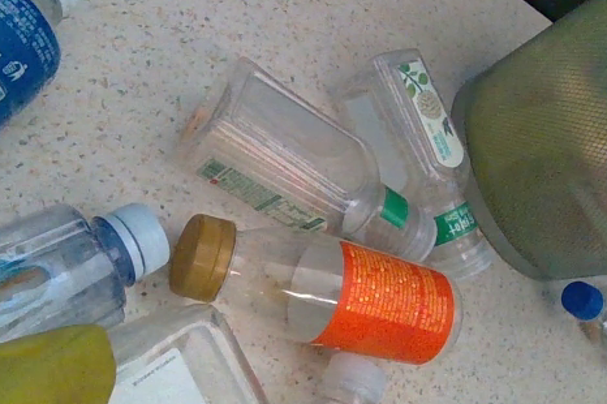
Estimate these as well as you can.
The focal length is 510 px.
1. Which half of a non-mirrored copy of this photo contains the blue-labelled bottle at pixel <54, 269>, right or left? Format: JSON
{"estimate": "left"}
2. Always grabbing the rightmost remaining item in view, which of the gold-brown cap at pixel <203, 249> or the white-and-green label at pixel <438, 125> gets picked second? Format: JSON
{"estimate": "the gold-brown cap"}
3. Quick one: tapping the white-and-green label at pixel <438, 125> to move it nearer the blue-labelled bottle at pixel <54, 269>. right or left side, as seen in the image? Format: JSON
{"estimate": "right"}
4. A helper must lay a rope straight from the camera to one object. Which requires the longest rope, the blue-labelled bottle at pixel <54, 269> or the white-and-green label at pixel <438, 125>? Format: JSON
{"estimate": "the white-and-green label"}
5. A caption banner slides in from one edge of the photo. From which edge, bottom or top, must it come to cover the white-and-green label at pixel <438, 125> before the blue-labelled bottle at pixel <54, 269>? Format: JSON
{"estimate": "top"}
